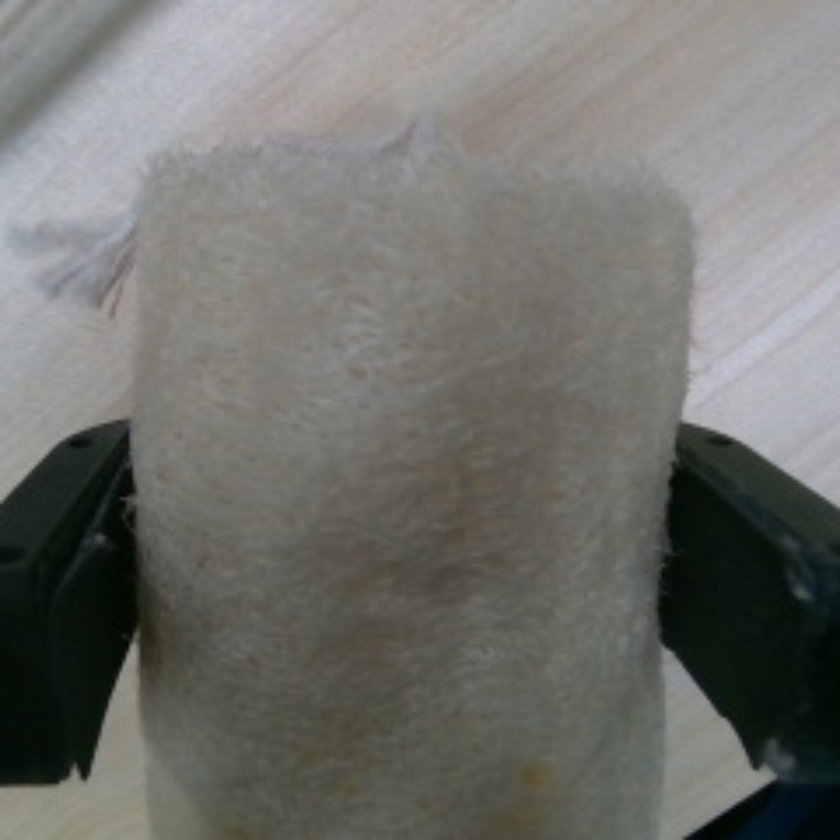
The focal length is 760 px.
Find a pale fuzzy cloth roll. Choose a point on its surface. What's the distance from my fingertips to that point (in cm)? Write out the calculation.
Where the fingertips would meet: at (383, 470), depth ~ 11.4 cm
Pale fuzzy cloth roll: at (414, 306), depth ~ 6.7 cm
Ahead = object depth - fingertip depth = 6.7 - 11.4 = -4.7 cm
Right of the fingertips ~ -0.1 cm
Down from the fingertips ~ -1.8 cm
Total distance = sqrt(ahead**2 + right**2 + down**2) = sqrt((-4.7)**2 + (-0.1)**2 + (-1.8)**2) = 5.0 cm
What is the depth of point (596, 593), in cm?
7.6
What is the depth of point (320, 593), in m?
0.072
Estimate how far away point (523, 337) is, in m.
0.069
